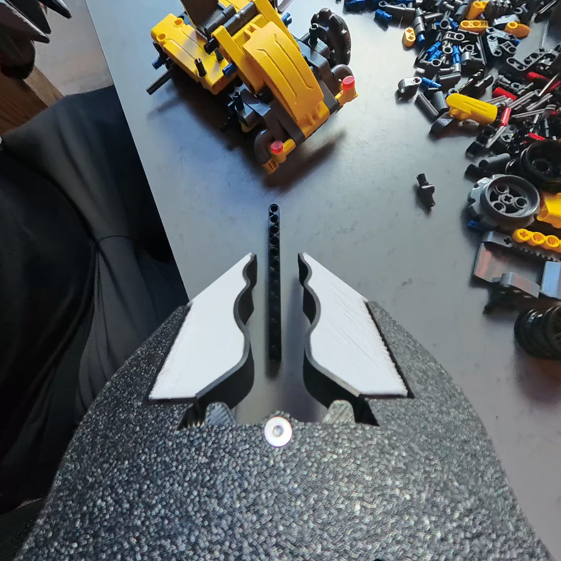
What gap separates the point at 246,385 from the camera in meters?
0.073

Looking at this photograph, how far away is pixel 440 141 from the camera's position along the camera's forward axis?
0.177 m

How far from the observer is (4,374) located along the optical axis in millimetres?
187

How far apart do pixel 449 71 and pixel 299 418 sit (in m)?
0.276

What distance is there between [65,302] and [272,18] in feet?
0.950

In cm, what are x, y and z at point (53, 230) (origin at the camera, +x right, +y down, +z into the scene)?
(-23.4, -5.1, 24.3)

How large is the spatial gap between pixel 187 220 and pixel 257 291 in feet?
0.244

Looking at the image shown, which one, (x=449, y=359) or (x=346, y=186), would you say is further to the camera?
(x=346, y=186)

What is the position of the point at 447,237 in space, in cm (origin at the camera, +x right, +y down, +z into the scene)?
(11.2, -2.9, 15.9)

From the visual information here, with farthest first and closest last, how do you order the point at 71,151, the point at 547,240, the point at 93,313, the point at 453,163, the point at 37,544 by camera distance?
the point at 71,151, the point at 93,313, the point at 453,163, the point at 547,240, the point at 37,544

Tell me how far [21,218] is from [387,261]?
320mm

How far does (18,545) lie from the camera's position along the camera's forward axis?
0.164 meters

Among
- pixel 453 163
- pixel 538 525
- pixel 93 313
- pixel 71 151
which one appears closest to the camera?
pixel 538 525

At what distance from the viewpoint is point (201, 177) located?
7.08 inches

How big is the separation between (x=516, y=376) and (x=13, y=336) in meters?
0.358

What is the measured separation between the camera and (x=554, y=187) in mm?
153

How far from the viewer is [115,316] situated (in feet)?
0.811

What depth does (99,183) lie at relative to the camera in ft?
0.952

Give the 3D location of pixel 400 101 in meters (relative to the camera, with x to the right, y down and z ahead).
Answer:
(0.095, -0.141, 0.188)

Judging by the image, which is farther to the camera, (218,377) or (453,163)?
(453,163)

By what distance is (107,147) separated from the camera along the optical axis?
0.302 m

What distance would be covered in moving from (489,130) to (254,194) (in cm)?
17.3

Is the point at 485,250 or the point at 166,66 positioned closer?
the point at 485,250
